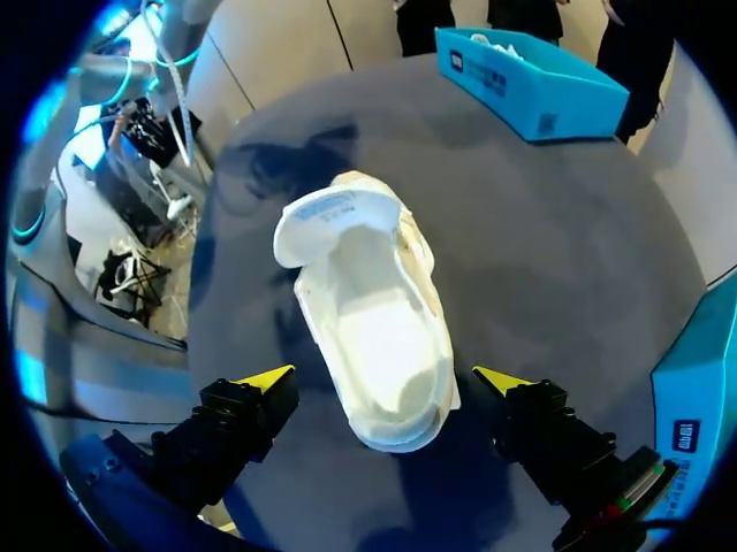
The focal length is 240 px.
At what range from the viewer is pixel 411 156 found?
0.331m

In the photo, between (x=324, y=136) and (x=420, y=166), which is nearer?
(x=420, y=166)

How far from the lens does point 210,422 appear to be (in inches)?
2.06

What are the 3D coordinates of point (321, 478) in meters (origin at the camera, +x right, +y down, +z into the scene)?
(-0.070, 0.220, 0.199)

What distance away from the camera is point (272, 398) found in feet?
0.270

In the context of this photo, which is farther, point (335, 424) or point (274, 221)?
point (274, 221)

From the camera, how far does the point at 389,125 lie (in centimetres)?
37.4

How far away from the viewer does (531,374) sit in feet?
0.659

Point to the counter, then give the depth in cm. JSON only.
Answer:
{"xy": [553, 265], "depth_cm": 23.4}

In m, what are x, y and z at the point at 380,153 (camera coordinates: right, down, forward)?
(-0.006, -0.206, 0.346)

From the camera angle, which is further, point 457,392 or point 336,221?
point 457,392

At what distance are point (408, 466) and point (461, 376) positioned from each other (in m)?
0.109

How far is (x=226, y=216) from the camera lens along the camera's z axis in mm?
374

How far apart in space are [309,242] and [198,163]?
6.746 feet

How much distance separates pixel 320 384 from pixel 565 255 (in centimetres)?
32.3

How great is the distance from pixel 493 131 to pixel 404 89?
0.258 m

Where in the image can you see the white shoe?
(374, 334)

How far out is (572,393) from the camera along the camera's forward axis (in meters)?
0.181

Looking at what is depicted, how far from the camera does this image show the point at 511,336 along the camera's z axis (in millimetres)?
219
